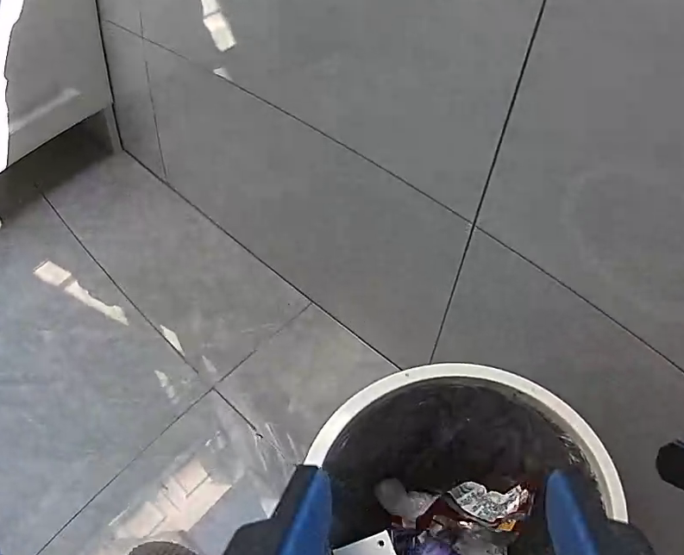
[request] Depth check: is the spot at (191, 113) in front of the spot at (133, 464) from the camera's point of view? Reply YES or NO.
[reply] NO.
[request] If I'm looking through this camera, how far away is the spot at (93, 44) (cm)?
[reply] 82.0 centimeters.
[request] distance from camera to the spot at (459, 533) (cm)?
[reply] 45.5 centimeters.
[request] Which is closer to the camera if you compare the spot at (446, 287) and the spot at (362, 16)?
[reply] The spot at (362, 16).
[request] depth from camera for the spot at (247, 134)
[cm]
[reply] 66.2 centimeters.
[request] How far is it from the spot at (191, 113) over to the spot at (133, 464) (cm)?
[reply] 49.1 centimeters.
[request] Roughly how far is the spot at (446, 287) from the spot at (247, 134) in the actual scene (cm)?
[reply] 32.4 centimeters.
